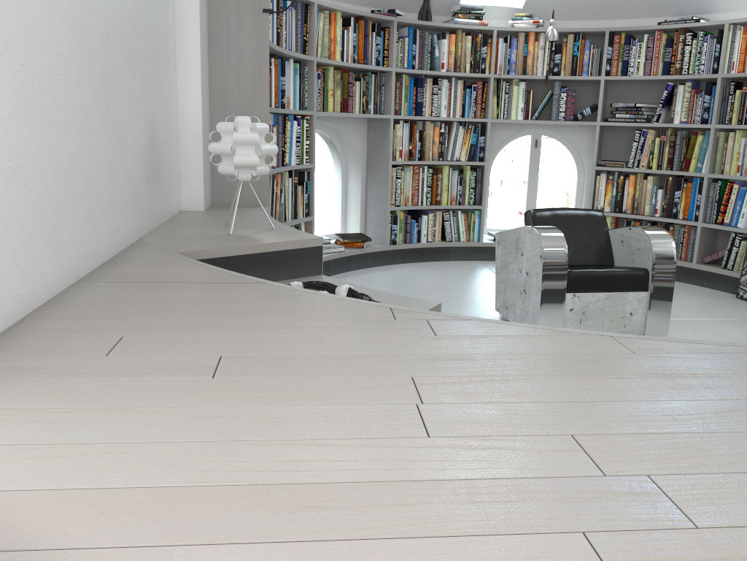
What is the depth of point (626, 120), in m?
5.589
